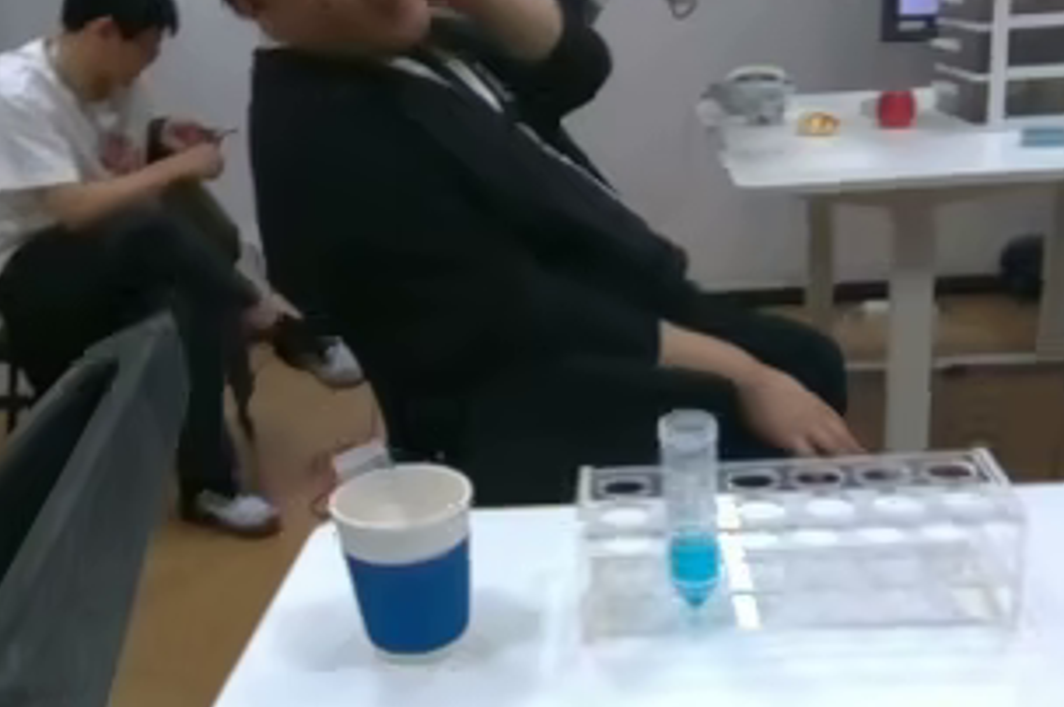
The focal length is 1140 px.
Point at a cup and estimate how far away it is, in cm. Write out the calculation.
Position in the image: (400, 505)
Opposite edges: (400, 467), (400, 656)
Size in the image = 656 - 467 = 189 px
Physical size ≈ 10.5 cm
Depth = focal length * physical size / size in the image = 1140 * 10.5 / 189 = 63.3 cm
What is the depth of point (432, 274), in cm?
111.8
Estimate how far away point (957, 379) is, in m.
2.866
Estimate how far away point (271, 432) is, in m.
2.920
